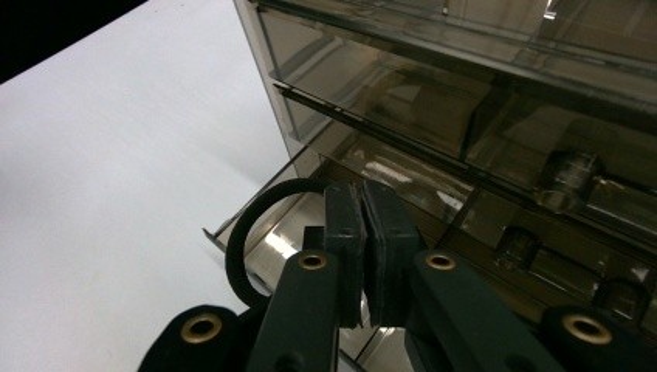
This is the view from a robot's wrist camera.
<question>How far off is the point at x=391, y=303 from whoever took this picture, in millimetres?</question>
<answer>Estimated at 77 mm.</answer>
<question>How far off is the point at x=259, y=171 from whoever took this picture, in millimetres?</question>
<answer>Estimated at 202 mm.</answer>
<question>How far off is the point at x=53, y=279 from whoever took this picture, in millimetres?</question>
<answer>Estimated at 180 mm.</answer>
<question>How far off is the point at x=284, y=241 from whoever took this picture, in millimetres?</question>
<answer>Estimated at 169 mm.</answer>
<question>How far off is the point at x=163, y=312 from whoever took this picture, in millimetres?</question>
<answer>Estimated at 159 mm.</answer>
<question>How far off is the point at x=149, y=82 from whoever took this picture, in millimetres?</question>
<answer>Estimated at 276 mm.</answer>
